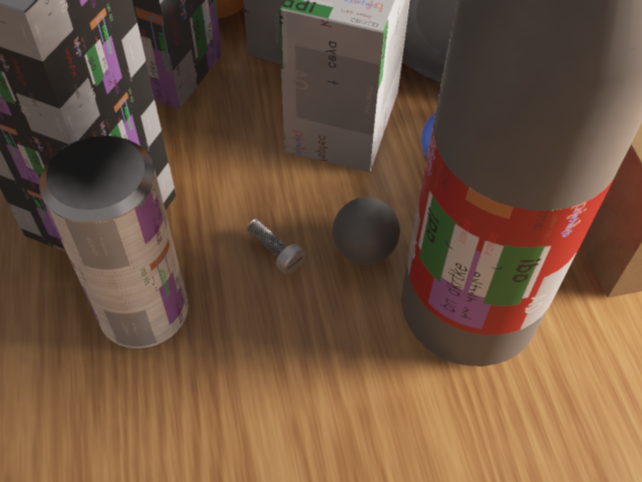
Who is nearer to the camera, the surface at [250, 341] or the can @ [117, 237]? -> The can @ [117, 237]
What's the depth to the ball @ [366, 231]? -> Around 47.1 cm
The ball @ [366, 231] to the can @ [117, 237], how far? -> Around 15.8 cm
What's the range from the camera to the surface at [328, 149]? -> Around 54.0 cm
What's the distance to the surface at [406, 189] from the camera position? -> Around 54.0 cm
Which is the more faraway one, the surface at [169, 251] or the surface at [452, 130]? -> The surface at [169, 251]
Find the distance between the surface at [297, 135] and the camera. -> Around 53.8 cm
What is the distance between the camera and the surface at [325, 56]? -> Around 47.3 cm
